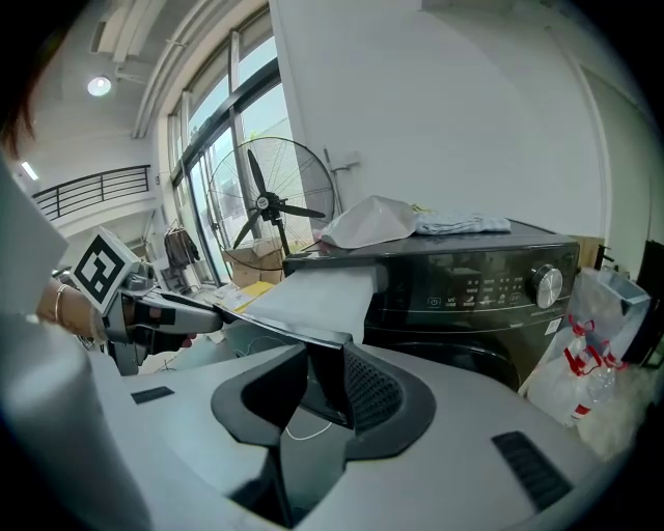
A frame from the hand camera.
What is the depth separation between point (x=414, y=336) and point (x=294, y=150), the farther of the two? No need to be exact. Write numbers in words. fifty-three centimetres
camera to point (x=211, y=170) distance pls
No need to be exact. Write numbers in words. one hundred seventy-one centimetres
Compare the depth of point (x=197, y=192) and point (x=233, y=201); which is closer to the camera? point (x=233, y=201)
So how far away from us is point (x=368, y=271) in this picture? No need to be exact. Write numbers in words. twenty-four centimetres
